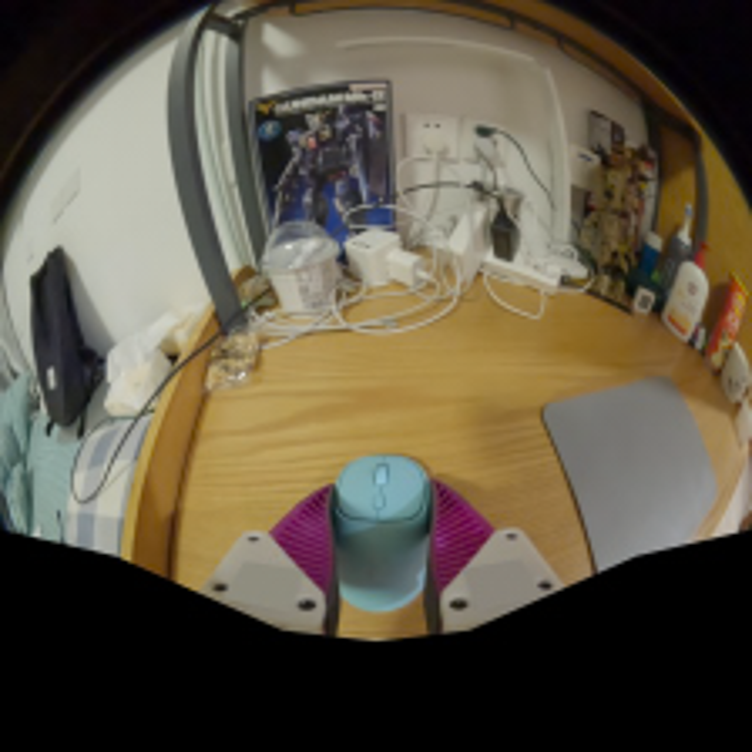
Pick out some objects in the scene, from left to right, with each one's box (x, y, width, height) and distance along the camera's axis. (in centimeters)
Gundam model box: [248, 81, 145, 161]; 30.8 cm
white power adapter: [346, 228, 57, 61]; 35.7 cm
white power adapter: [386, 248, 40, 41]; 35.7 cm
white wall socket: [406, 114, 54, 44]; 34.4 cm
white power adapter: [446, 201, 48, 84]; 33.4 cm
white wall socket: [460, 118, 50, 50]; 36.0 cm
white power strip: [480, 252, 81, 43]; 38.2 cm

